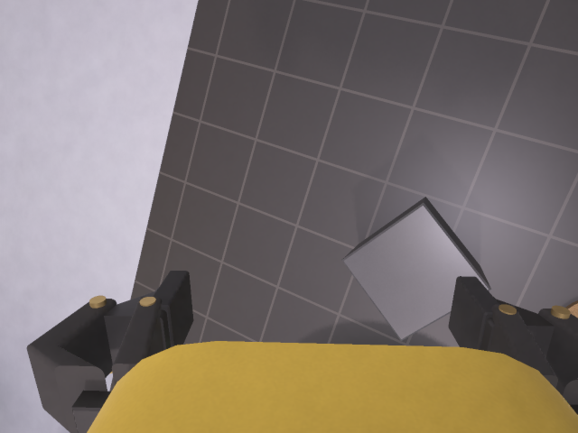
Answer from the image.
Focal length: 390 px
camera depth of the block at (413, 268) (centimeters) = 21.4
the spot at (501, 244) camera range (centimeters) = 24.8
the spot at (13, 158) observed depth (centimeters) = 133.5
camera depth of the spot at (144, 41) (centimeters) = 110.3
